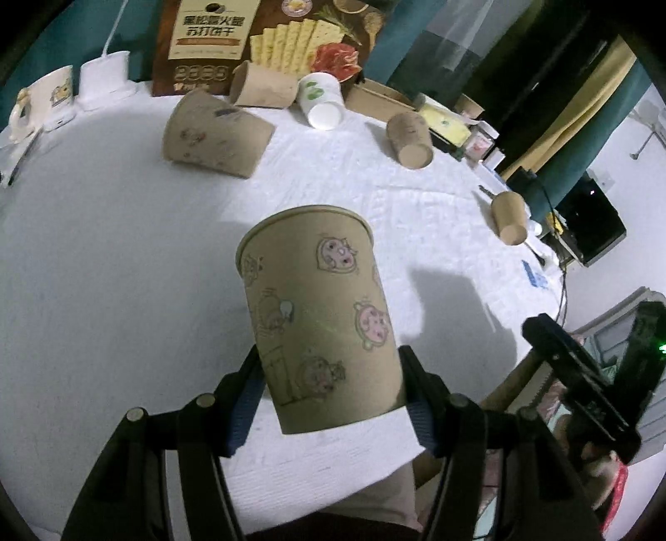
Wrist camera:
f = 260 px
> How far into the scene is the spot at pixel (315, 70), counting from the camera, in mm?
around 300 millimetres
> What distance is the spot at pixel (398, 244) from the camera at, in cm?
around 24.7 centimetres
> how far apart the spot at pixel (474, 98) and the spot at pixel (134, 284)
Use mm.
around 1374 millimetres
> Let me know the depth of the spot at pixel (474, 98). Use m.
around 0.818 metres
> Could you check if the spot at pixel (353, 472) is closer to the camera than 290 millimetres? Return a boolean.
true
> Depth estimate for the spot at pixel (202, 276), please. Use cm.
around 15.5 centimetres
